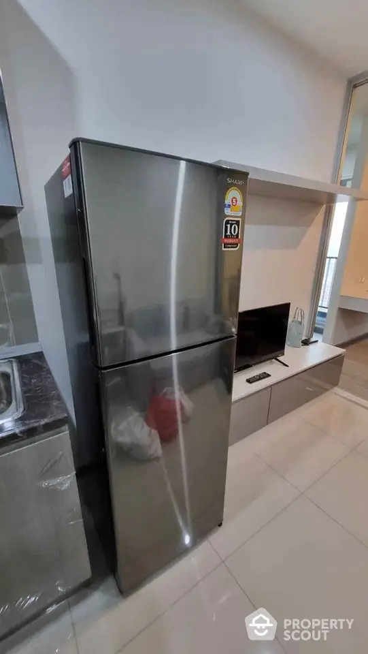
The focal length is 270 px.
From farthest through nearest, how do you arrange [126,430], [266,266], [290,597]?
[266,266]
[290,597]
[126,430]

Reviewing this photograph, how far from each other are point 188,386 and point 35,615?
1122 millimetres

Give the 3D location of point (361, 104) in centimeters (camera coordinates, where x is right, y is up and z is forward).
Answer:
(168, 210, 259)

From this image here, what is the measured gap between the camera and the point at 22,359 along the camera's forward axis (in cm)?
133

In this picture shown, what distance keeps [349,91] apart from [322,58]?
460mm

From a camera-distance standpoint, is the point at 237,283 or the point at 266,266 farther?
the point at 266,266

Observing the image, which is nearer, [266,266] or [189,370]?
[189,370]

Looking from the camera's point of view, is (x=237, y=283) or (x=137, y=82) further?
(x=137, y=82)

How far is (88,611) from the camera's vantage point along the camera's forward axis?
114 centimetres

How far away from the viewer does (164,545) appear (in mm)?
1225

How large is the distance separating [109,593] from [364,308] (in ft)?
10.4

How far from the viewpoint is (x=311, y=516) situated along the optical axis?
155 cm

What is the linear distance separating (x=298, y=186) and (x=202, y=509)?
196 cm

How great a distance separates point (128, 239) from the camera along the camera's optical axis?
0.79 metres

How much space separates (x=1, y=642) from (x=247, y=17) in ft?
10.8

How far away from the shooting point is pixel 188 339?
3.28 feet

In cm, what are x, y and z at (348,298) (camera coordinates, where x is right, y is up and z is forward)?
(187, 32, 310)

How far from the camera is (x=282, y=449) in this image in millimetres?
2041

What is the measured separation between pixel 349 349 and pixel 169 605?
3.63m

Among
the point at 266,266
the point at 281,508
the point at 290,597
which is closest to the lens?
the point at 290,597

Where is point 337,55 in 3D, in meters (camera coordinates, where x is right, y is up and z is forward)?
(1.13, 2.01, 2.03)

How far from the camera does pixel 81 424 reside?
1397 mm

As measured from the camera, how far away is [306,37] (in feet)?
6.01
